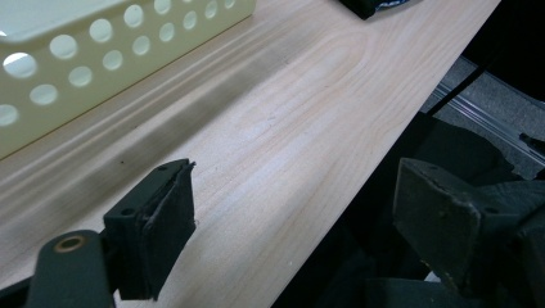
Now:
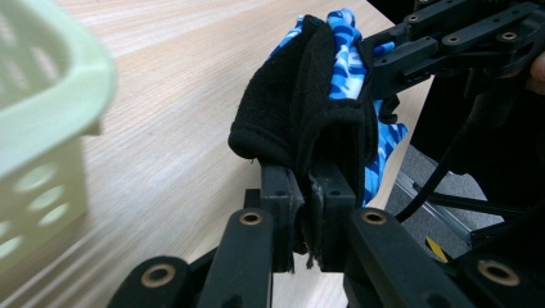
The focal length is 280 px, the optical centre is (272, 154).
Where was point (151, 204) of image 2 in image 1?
[289, 18]
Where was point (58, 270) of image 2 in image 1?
[246, 38]
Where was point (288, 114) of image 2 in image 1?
out of view
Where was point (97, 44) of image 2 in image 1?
out of view
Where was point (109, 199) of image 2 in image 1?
[264, 13]
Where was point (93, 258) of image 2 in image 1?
[262, 37]
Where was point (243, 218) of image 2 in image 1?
on the gripper
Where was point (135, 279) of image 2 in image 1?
on the gripper
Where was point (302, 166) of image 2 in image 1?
out of view
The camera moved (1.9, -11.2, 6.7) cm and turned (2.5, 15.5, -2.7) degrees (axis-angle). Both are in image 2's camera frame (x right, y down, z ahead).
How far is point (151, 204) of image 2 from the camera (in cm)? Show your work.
Match in image 1: (289, 18)
Lens distortion: small
Without the rotation = (289, 18) rotated by (-2.5, -15.5, 2.7) degrees = (219, 30)
Shift in y = 30 − 204 = -174 px
Pixels from centre = 30 − 154 = -124 px
Depth = (focal length × move down − pixels from centre × move ahead) ÷ shift = (280 × (-11.2) − (-124) × 6.7) ÷ (-174) = (-3136 − (-830.8)) ÷ (-174) = -2305.2 ÷ (-174) = 13.2 cm
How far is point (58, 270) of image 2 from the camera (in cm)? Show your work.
Match in image 1: (246, 38)
Lens distortion: small
Without the rotation = (246, 38) rotated by (-2.5, -15.5, 2.7) degrees = (172, 43)
Shift in y = 43 − 270 = -227 px
Pixels from centre = 43 − 154 = -111 px
Depth = (focal length × move down − pixels from centre × move ahead) ÷ shift = (280 × (-11.2) − (-111) × 6.7) ÷ (-227) = (-3136 − (-743.7)) ÷ (-227) = -2392.3 ÷ (-227) = 10.5 cm
